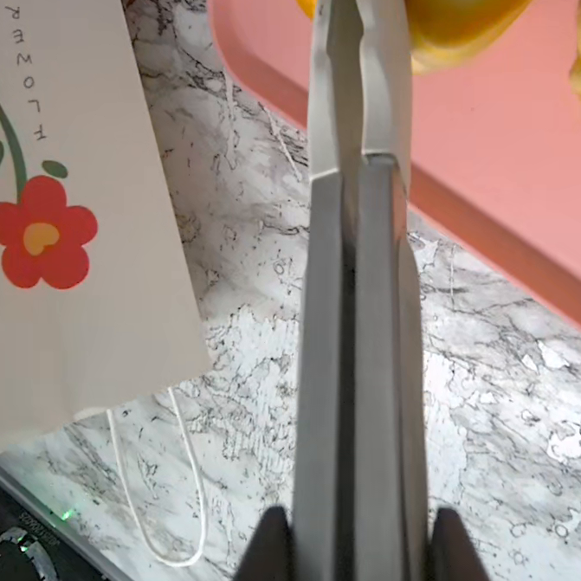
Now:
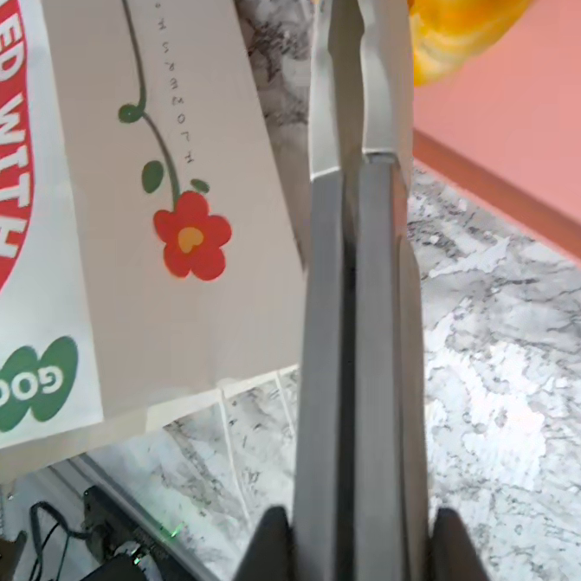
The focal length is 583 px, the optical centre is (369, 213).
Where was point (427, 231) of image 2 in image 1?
hidden
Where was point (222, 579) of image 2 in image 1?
[126, 568]
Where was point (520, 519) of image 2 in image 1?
hidden
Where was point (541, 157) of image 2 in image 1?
[478, 156]
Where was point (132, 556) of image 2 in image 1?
[18, 543]
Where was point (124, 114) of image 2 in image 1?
out of view
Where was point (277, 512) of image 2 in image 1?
on the gripper
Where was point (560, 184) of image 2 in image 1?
[497, 189]
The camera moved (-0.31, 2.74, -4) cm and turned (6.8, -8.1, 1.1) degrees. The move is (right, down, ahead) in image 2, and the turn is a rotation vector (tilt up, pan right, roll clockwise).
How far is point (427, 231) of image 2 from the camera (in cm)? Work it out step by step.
Same point in image 1: hidden, so can't triangulate
Depth ≈ 29.7 cm
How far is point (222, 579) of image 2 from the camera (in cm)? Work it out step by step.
Same point in image 1: (126, 568)
Lens distortion: small, but non-square pixels can throw off triangulation
Depth ≈ 45.5 cm
